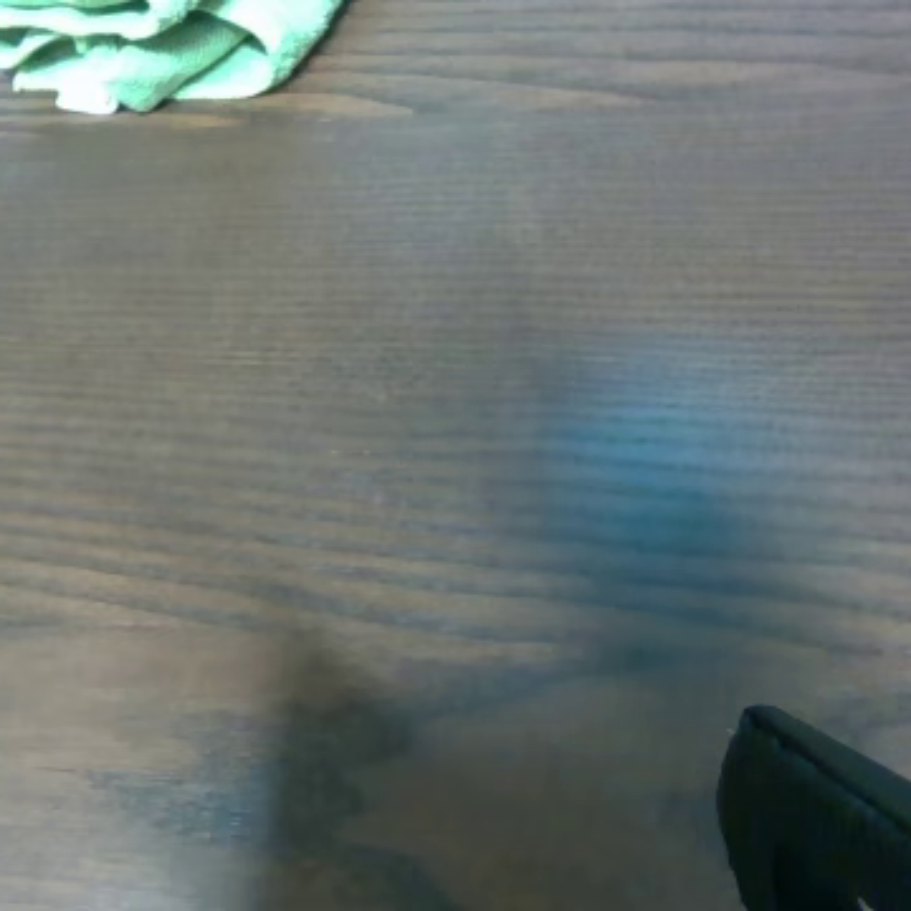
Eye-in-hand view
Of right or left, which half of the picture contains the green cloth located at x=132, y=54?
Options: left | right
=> left
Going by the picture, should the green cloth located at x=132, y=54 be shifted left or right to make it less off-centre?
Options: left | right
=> right
